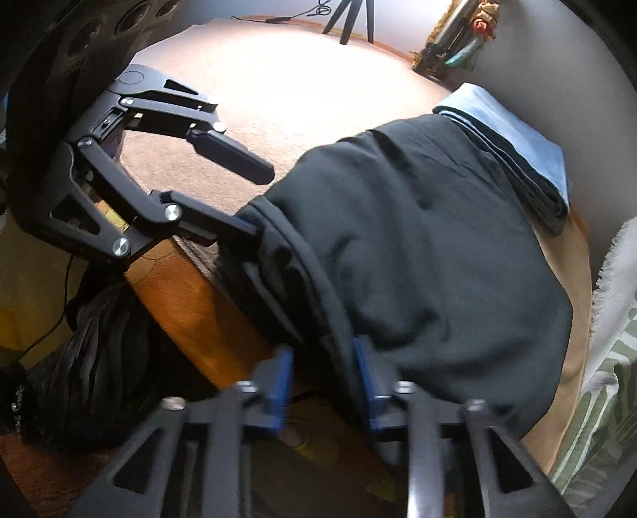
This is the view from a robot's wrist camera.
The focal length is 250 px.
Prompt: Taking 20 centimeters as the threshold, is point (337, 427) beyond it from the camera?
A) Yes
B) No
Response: B

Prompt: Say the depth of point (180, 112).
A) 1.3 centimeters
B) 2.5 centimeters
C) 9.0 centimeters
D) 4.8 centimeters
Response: C

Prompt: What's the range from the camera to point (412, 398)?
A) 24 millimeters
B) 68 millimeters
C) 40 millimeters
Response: B

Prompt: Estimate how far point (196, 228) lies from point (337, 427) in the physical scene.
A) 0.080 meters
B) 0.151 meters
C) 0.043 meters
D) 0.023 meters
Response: B

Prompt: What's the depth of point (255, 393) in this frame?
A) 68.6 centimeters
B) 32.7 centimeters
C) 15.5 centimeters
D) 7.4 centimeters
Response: D

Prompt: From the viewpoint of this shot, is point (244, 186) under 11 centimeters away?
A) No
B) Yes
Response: A

